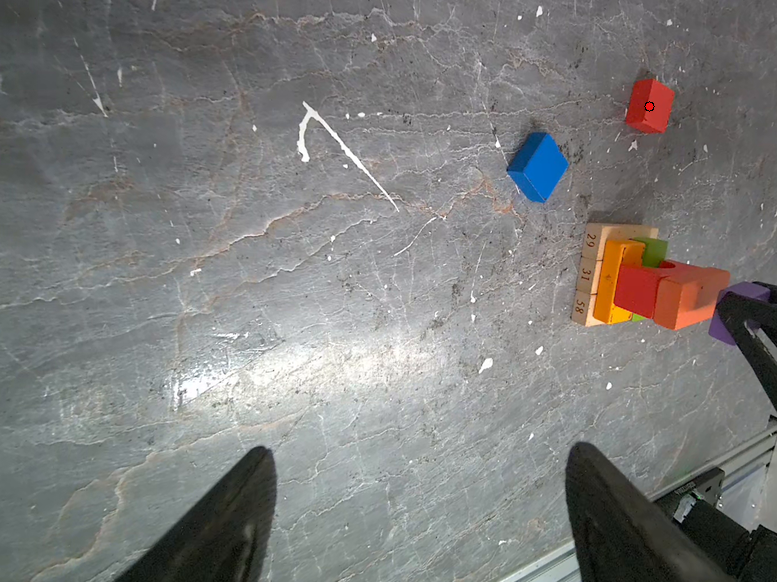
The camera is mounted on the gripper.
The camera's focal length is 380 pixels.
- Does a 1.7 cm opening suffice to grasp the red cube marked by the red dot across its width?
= no
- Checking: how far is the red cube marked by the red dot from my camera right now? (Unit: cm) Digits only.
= 28.0
